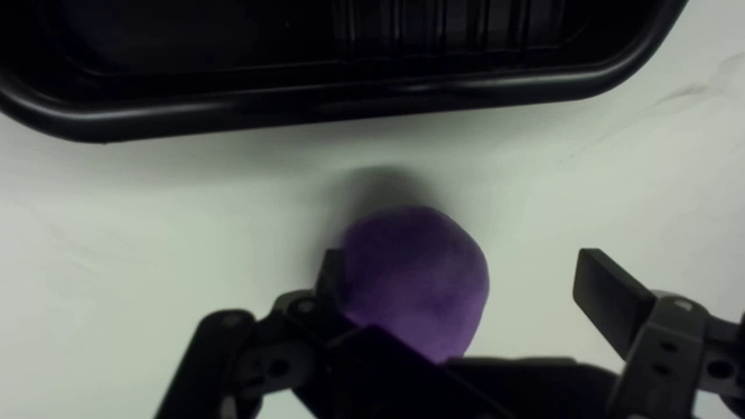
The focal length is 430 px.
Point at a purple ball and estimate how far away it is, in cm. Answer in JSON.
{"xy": [415, 293], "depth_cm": 14.7}
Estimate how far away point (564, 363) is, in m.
0.097
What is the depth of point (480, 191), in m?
0.210
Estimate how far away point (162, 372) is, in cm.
22.8
